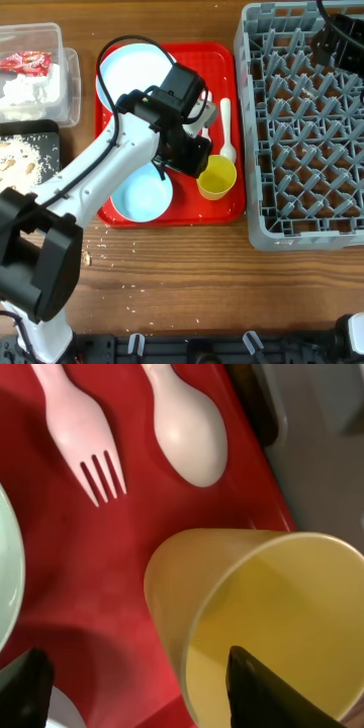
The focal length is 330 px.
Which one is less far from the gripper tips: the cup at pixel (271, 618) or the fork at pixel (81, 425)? Closest is the cup.
